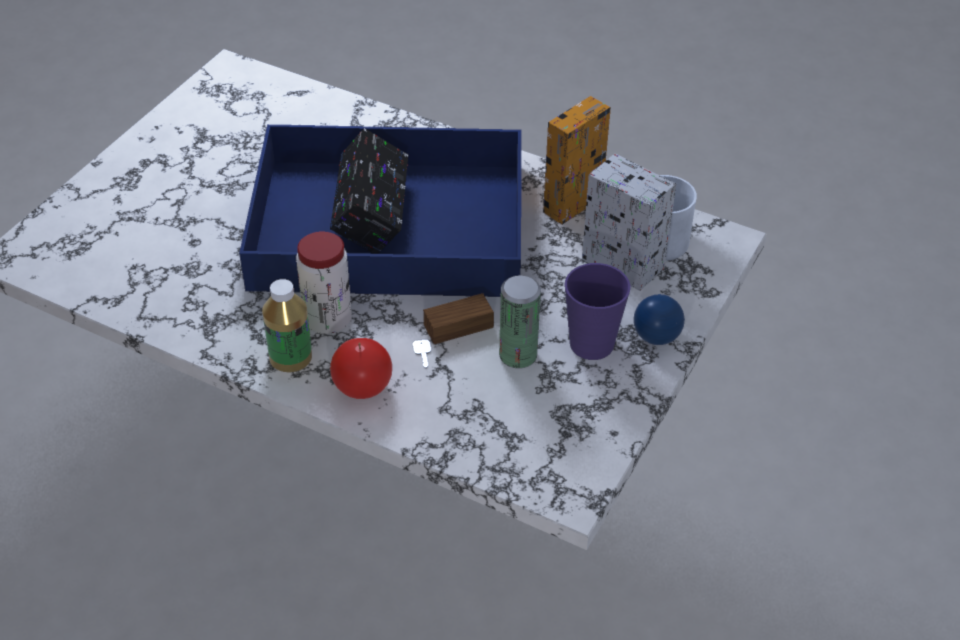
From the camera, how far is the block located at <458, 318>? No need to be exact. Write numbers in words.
One hundred ninety centimetres
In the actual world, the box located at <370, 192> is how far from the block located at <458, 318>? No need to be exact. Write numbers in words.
Twenty-five centimetres
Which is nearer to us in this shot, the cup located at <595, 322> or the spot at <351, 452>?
The cup located at <595, 322>
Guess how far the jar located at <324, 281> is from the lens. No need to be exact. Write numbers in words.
One hundred eighty-five centimetres
